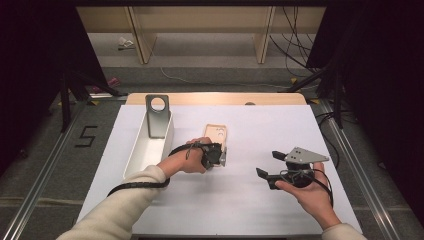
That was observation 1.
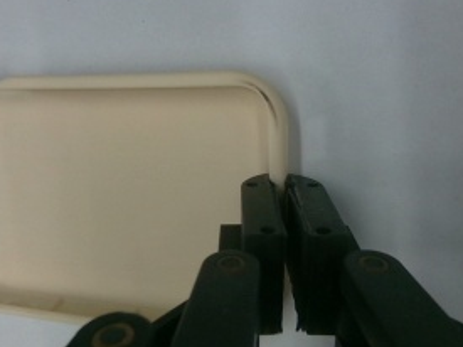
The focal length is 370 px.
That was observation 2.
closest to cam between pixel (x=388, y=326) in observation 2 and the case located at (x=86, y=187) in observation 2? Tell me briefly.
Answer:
That would be pixel (x=388, y=326) in observation 2.
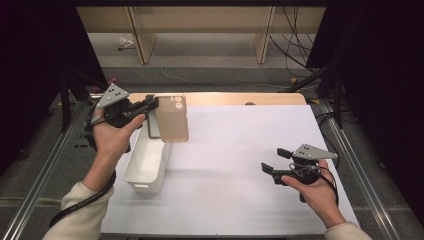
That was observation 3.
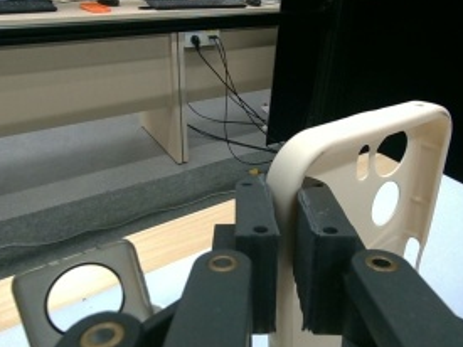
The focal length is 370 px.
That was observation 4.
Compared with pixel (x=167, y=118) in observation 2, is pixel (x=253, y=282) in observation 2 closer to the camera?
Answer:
Yes.
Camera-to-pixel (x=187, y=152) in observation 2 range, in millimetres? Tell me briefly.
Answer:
The camera is 116 mm from pixel (x=187, y=152) in observation 2.
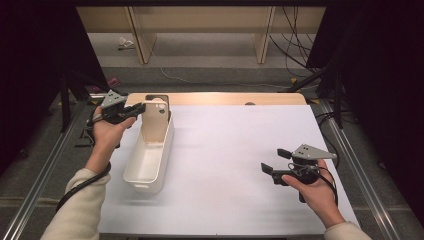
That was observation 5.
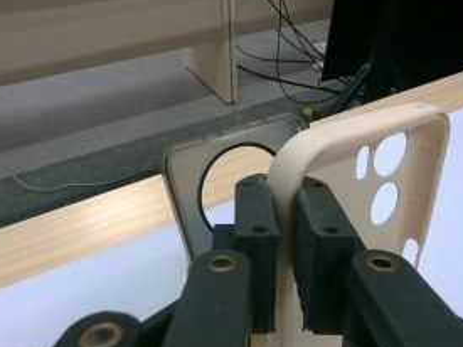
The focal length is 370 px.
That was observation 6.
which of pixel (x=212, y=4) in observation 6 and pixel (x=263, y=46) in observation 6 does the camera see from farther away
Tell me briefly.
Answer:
The farther one is pixel (x=263, y=46) in observation 6.
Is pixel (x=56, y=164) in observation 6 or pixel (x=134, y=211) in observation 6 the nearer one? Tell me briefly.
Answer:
I'd say pixel (x=134, y=211) in observation 6.
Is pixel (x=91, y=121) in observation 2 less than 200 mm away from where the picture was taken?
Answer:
Yes.
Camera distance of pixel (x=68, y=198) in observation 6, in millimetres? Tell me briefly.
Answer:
The camera is 1394 mm from pixel (x=68, y=198) in observation 6.
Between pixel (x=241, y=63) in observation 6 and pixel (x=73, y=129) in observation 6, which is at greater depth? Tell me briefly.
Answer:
pixel (x=241, y=63) in observation 6
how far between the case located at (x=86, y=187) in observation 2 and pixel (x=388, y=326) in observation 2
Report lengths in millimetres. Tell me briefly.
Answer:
approx 99 mm
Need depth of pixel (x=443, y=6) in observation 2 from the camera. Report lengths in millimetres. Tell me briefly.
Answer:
The camera is 89 mm from pixel (x=443, y=6) in observation 2.
